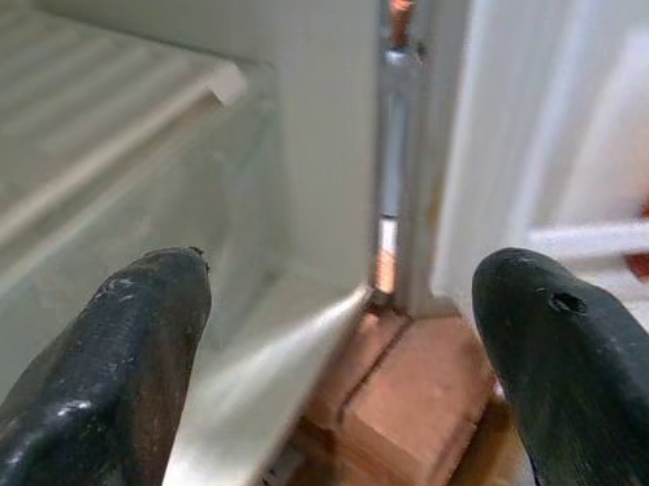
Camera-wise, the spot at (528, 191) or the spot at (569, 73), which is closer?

the spot at (569, 73)

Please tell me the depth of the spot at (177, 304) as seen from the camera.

0.08 m

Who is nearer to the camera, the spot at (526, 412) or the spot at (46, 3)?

the spot at (526, 412)

